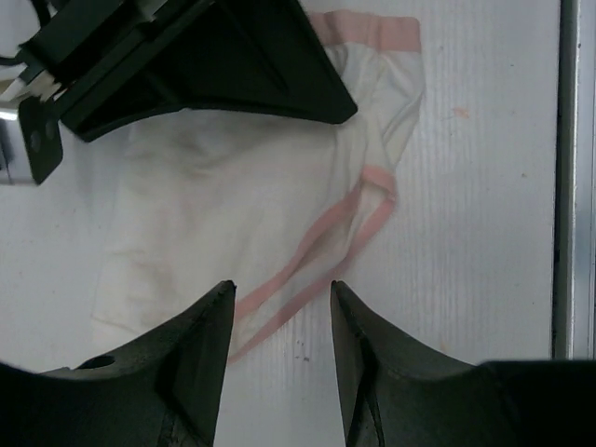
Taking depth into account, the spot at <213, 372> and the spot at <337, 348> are 4 centimeters apart.
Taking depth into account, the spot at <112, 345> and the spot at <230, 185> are 13 centimeters apart.
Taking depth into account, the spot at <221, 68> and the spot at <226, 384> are 18 centimeters apart.
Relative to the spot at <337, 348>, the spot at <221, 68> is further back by 3 centimeters.
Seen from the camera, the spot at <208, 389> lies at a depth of 10 centimeters.
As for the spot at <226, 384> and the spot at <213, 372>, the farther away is the spot at <226, 384>.
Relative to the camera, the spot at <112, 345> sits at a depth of 23 centimeters.
